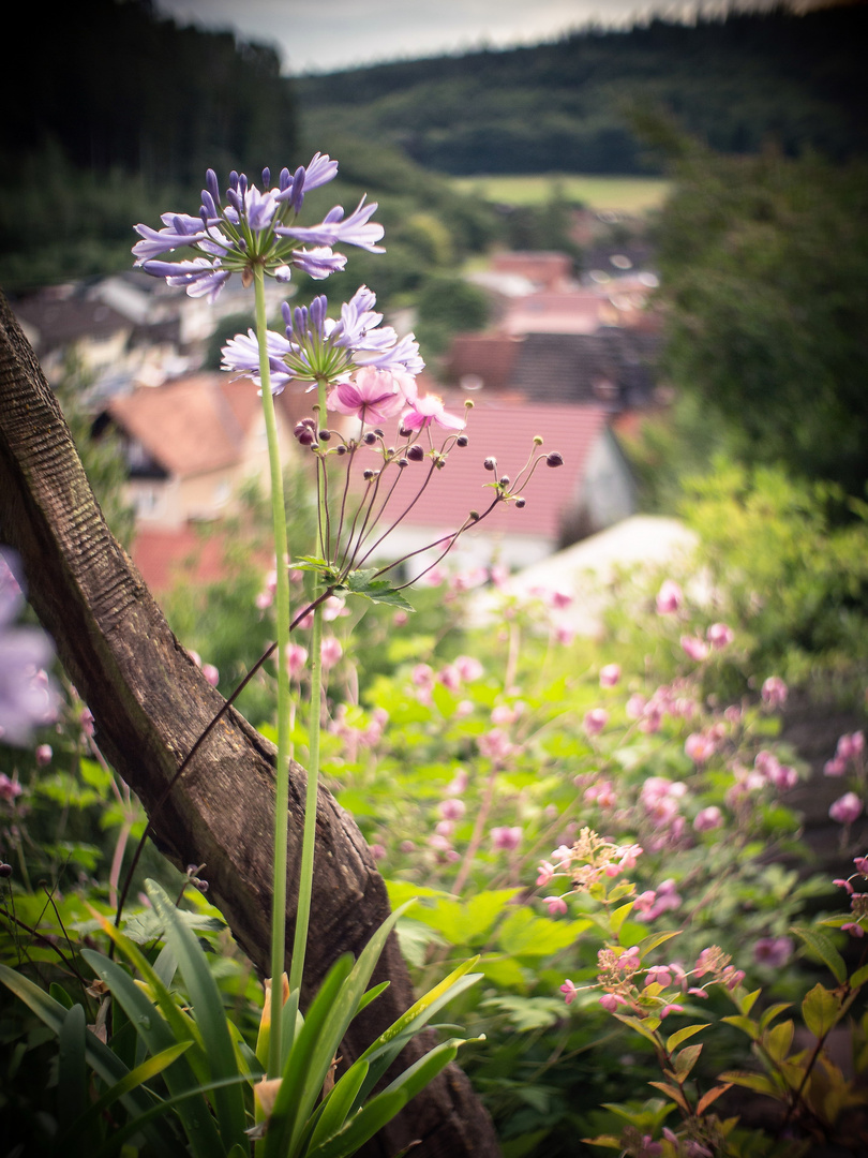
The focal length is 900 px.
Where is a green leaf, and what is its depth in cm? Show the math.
Position in the image: (205, 1017)
Edges: (154, 882), (249, 1152)
Size in the image = √((249 − 154)² + (1152 − 882)²) = 286 px
Physical size ≈ 22.1 cm
Depth = focal length × physical size ÷ size in the image = 900 × 22.1 ÷ 286 = 69.5 cm
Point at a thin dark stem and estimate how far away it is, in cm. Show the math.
Position in the image: (200, 742)
Edges: (110, 951), (332, 587)
Size in the image = √((332 − 110)² + (951 − 587)²) = 426 px
Physical size ≈ 34.7 cm
Depth = focal length × physical size ÷ size in the image = 900 × 34.7 ÷ 426 = 73.3 cm
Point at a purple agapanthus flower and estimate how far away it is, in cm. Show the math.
Position in the image: (254, 232)
Edges: (133, 252), (374, 211)
Size in the image = √((374 − 133)² + (252 − 211)²) = 244 px
Physical size ≈ 17.5 cm
Depth = focal length × physical size ÷ size in the image = 900 × 17.5 ÷ 244 = 64.5 cm
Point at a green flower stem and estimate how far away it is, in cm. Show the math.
Position in the image: (283, 677)
Edges: (259, 265), (277, 1075)
Size in the image = √((277 − 259)² + (1075 − 265)²) = 810 px
Physical size ≈ 59.1 cm
Depth = focal length × physical size ÷ size in the image = 900 × 59.1 ÷ 810 = 65.7 cm
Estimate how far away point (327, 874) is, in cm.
83.7
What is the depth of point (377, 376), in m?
0.705
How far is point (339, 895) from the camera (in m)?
0.841
